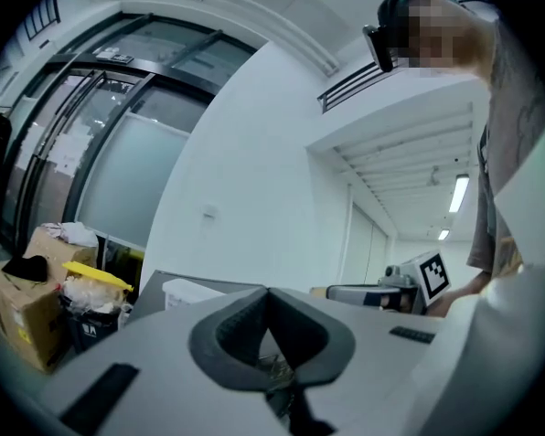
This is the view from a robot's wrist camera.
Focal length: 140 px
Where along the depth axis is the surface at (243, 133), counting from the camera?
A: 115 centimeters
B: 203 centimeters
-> A
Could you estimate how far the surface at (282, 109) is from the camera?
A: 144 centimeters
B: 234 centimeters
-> A
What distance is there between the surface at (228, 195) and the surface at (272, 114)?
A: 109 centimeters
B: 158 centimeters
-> A
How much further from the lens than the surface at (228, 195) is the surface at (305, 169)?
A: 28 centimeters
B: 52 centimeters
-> B
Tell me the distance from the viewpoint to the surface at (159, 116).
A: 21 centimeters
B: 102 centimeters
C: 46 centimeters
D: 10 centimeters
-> B
